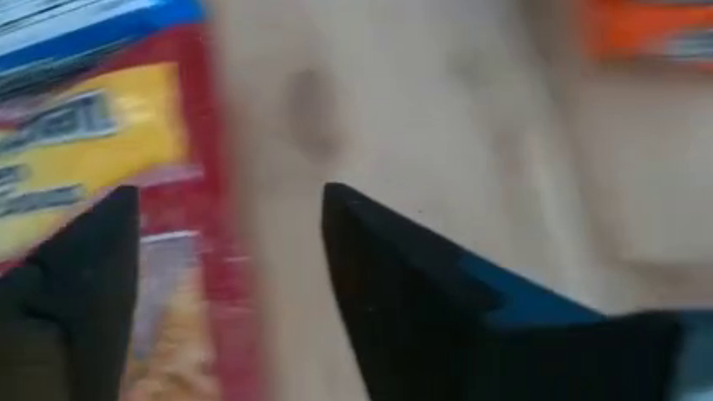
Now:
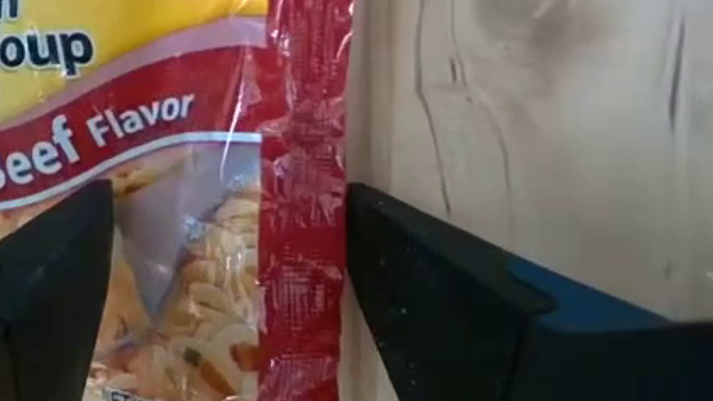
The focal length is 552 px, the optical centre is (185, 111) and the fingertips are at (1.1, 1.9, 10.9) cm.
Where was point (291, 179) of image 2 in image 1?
[214, 255]
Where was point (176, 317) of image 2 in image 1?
[158, 354]
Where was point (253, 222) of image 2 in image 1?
[195, 284]
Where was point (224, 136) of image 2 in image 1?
[171, 235]
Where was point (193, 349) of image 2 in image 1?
[170, 372]
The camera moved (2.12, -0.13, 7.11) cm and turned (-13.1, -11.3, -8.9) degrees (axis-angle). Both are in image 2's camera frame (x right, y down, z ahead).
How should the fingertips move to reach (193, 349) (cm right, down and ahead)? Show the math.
Match in image 1: (170, 372)
Lens distortion: small
Without the rotation = (170, 372) rotated by (13.1, 11.3, 8.9) degrees = (248, 235)
Shift in y = 235 − 349 = -114 px
Pixels from centre = 235 − 111 = 124 px
Depth = (focal length × move down − pixels from centre × move ahead) / shift = (552 × (-0.13) − 124 × 7.11) / (-114) = (-71.76 − 881.64) / (-114) = -953.4 / (-114) = 8.4 cm
Right of the camera = (x − centre x) × depth / focal length = (193 − 185) × 8.4 / 552 = 0.1 cm
Down from the camera = (y − centre y) × depth / focal length = (349 − 111) × 8.4 / 552 = 3.6 cm
From the fingertips = (right, down, depth) − fingertips = (0.1, 3.6, 8.4) − (1.1, 1.9, 10.9) = (-1.0, 1.7, -2.5) cm
If I closed now, would that point be between the fingertips? maybe
